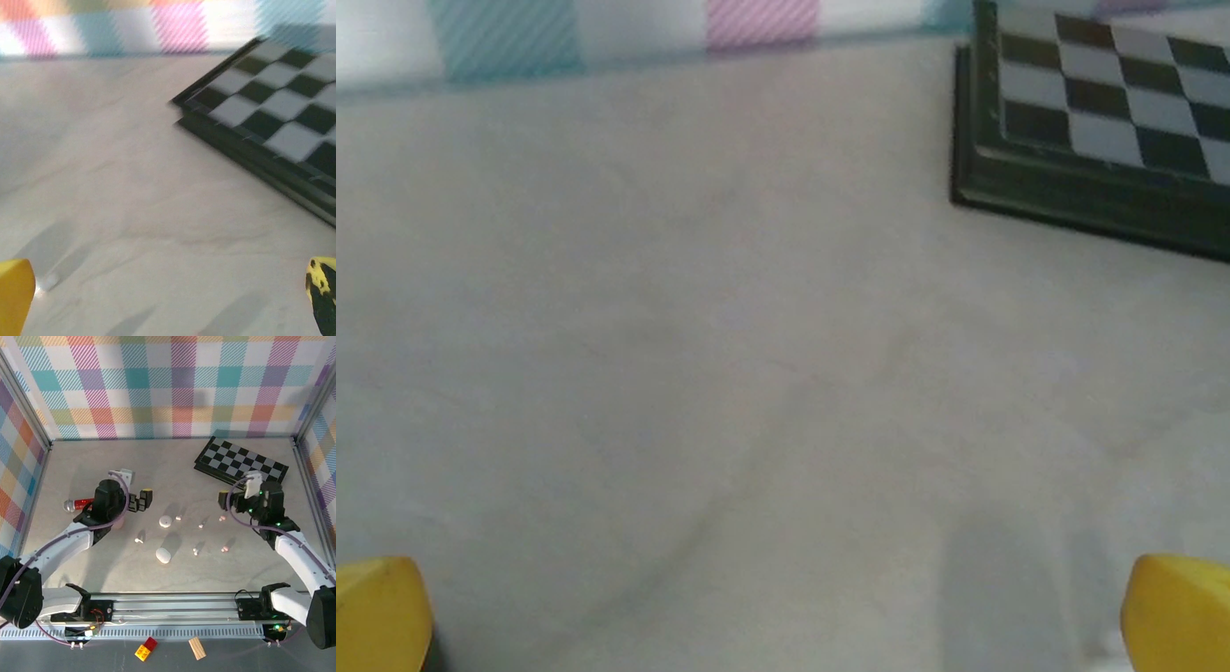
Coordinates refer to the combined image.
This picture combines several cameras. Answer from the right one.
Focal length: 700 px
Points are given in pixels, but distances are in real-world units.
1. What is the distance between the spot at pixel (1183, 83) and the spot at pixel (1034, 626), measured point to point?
36.7 centimetres
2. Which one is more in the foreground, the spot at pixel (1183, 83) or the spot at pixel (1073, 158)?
the spot at pixel (1073, 158)
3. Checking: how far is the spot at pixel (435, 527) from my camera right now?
26.5 centimetres
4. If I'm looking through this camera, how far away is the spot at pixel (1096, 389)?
34.5 centimetres
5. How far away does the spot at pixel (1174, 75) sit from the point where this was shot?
45.6 centimetres
